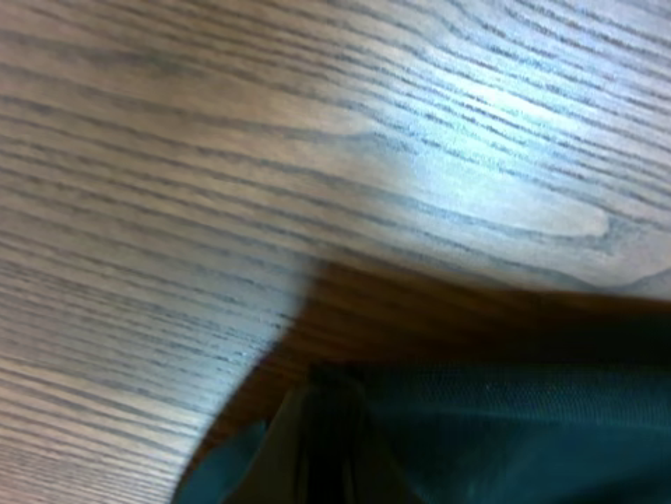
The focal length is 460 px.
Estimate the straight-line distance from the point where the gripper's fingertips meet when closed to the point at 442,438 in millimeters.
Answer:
83

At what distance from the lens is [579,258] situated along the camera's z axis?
0.513 feet

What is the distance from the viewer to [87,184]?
14.9 cm

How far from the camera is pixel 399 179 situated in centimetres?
14.8

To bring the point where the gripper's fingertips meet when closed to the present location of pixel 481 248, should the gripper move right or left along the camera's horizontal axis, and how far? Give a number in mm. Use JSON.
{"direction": "right", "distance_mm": 52}

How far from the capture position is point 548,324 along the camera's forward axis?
0.164 metres

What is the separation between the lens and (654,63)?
0.449ft

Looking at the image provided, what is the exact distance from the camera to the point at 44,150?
0.145 metres

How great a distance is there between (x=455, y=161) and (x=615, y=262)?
0.068 meters

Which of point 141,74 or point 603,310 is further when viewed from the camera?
point 603,310

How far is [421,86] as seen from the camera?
139 millimetres

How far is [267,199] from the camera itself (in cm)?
15.0

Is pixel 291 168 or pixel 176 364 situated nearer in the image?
pixel 291 168

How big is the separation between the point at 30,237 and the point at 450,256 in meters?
0.145

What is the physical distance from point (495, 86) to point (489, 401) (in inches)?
3.94

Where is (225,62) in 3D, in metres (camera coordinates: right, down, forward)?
(-0.033, -0.057, 0.137)

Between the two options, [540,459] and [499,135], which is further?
[540,459]

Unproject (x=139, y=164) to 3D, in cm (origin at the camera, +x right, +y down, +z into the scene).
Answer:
(-6.4, -2.9, 14.7)

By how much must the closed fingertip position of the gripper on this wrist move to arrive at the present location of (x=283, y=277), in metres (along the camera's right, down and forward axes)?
(-0.016, -0.025, 0.064)

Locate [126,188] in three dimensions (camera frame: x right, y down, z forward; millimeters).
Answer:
(-69, -21, 149)

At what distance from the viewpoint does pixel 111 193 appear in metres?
0.150

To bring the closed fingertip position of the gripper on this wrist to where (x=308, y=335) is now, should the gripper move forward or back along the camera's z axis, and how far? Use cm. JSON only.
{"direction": "forward", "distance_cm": 7.1}

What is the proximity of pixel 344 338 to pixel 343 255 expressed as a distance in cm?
3.2

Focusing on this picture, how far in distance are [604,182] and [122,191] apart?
159 mm

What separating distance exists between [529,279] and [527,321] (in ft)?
0.053
